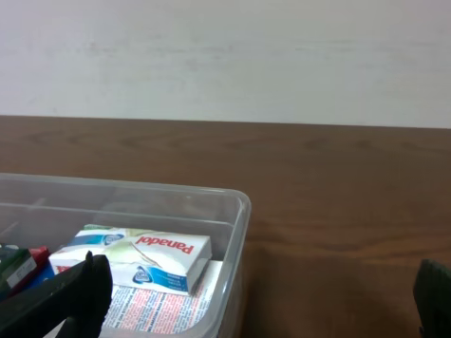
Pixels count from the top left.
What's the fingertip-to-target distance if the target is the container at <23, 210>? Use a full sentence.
The separation between the fingertips and the container at <23, 210> measures 0.303 metres.
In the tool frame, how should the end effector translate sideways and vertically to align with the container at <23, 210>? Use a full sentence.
The alignment correction needed for the container at <23, 210> in gripper coordinates is 0.230 metres to the left and 0.086 metres down.
